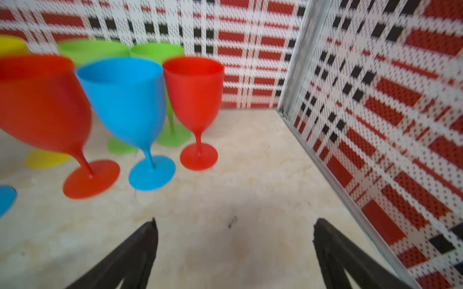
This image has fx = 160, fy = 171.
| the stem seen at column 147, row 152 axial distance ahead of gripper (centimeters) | 15.5 |
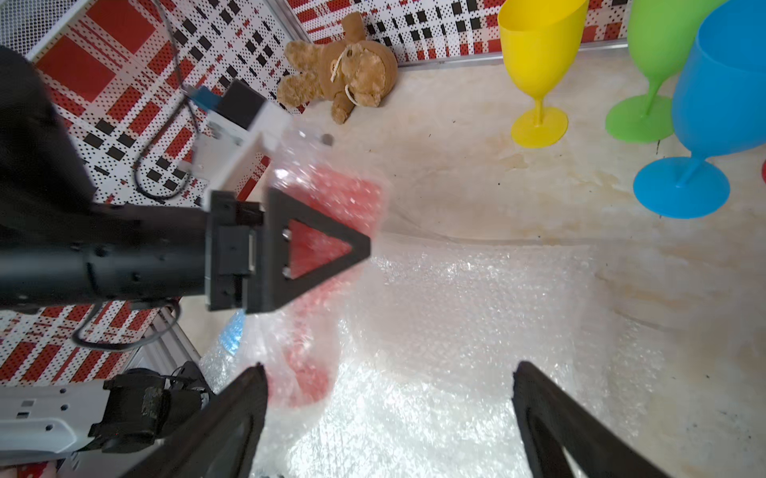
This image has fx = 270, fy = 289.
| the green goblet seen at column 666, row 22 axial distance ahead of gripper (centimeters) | 21.5 |
